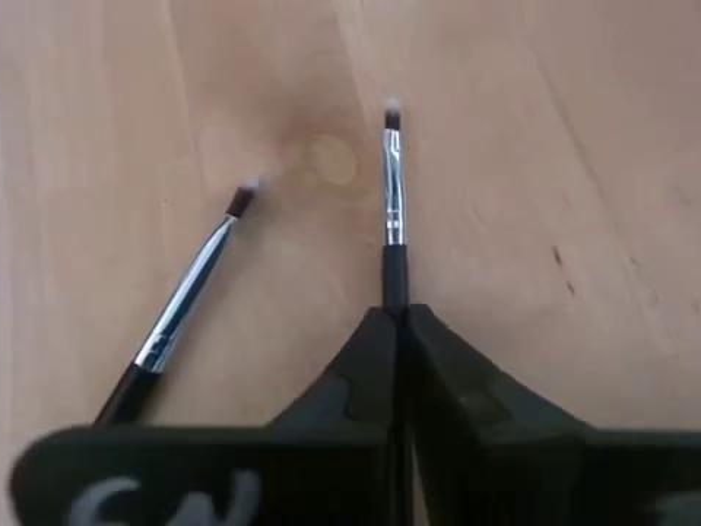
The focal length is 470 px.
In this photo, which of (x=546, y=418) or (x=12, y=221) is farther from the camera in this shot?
(x=12, y=221)

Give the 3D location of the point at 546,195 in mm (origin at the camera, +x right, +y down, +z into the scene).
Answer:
(41, -14, 98)

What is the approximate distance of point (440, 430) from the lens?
0.074 m

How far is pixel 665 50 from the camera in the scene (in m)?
0.102

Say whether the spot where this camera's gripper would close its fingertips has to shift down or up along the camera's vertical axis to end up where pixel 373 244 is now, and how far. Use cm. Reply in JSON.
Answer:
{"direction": "up", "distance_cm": 2.2}

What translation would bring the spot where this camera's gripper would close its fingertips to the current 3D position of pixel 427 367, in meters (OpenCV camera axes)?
(0.002, -0.001, -0.029)

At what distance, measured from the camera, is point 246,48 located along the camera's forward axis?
11.4 centimetres

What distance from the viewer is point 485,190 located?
0.099 meters

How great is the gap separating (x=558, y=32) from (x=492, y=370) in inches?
3.07

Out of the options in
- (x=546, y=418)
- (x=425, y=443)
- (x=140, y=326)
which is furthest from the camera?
(x=140, y=326)

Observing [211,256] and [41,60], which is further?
[41,60]

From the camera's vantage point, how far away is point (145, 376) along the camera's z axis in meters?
0.099

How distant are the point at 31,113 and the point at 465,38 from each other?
10.6cm

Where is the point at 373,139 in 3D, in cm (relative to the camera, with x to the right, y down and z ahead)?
(0.5, -2.6, 10.1)

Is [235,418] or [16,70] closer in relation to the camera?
[235,418]

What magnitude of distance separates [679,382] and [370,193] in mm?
69

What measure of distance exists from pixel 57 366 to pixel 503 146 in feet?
0.352

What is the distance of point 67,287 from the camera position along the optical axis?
4.18 inches

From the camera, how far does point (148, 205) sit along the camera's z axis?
0.108 m

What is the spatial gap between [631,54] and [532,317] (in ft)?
0.205

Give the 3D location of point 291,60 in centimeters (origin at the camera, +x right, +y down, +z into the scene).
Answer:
(-1.4, -4.7, 11.0)

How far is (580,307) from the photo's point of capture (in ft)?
0.303

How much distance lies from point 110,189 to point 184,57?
37 mm

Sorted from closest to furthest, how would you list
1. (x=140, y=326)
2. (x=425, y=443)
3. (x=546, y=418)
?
(x=546, y=418) < (x=425, y=443) < (x=140, y=326)

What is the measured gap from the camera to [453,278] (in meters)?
0.096

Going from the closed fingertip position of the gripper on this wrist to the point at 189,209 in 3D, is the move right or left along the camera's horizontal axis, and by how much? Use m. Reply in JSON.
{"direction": "left", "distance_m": 0.047}

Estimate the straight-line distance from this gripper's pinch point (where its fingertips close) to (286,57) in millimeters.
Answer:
71
